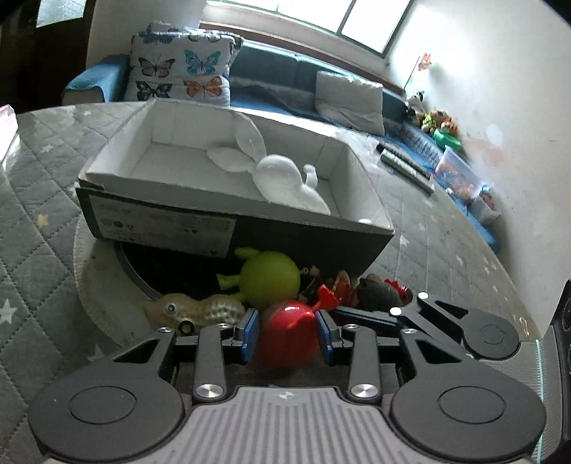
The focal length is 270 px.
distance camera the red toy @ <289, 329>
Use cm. ~16.1cm
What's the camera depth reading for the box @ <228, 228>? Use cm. ~19.6cm
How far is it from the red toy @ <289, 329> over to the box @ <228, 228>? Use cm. ~8.8cm
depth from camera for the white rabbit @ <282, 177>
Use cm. ~27.8cm
